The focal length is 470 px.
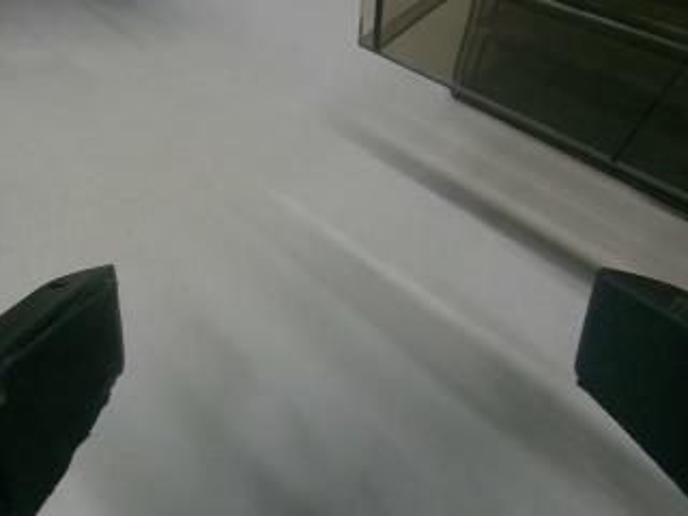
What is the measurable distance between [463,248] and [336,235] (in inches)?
1.90

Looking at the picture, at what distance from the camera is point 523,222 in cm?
19.2

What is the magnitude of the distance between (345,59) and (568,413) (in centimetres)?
19.9

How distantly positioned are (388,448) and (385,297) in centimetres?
5.1

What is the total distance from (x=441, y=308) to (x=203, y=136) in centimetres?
13.1

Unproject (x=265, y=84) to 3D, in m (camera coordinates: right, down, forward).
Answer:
(-0.040, -0.089, 0.236)

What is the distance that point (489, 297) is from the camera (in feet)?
0.557

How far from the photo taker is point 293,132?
0.216 meters

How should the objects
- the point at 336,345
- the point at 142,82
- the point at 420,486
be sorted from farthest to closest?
the point at 142,82 → the point at 336,345 → the point at 420,486

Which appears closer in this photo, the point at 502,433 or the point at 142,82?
the point at 502,433

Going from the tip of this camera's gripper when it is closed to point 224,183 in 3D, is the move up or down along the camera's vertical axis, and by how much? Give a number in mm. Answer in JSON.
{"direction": "up", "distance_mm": 38}

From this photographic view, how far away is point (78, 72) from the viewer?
235 millimetres

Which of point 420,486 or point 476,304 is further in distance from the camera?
point 476,304

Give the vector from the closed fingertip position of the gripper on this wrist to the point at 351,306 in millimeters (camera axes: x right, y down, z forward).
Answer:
(4, 10, 51)

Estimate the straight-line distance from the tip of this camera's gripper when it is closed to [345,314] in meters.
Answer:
0.050

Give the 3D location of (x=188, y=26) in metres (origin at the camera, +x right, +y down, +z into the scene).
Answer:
(-0.091, -0.136, 0.265)

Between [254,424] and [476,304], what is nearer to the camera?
[254,424]

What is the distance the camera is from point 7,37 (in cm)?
25.0

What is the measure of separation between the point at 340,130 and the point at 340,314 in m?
0.098

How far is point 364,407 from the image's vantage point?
0.470ft

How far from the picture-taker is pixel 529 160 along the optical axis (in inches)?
8.41

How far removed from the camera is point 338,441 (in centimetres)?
13.7

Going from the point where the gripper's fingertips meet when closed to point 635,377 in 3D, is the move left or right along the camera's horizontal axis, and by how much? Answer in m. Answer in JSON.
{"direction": "right", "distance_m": 0.049}

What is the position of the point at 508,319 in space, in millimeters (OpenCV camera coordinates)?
(56, 21, 165)

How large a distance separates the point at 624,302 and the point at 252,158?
159 millimetres

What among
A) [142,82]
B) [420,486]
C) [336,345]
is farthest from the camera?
[142,82]

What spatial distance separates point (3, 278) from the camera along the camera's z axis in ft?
0.523
